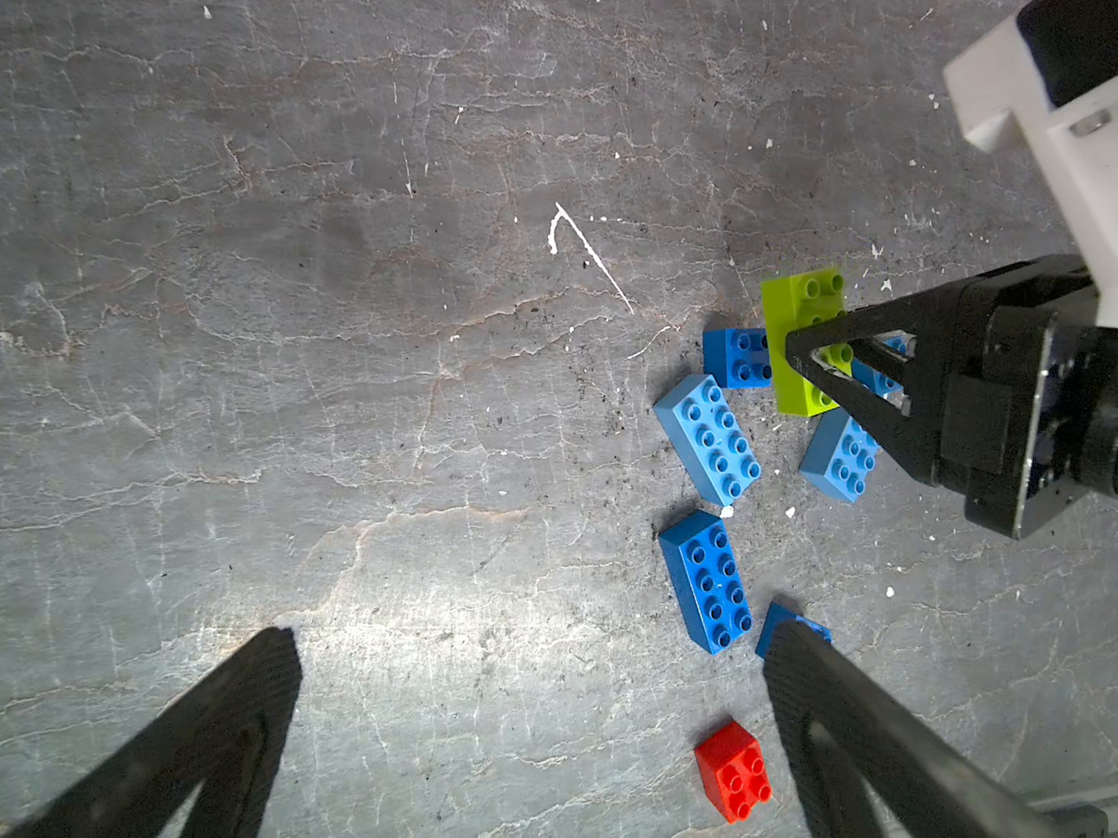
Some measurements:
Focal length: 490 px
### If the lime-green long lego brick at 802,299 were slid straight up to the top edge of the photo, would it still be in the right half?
yes

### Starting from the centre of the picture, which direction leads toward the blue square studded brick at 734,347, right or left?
right

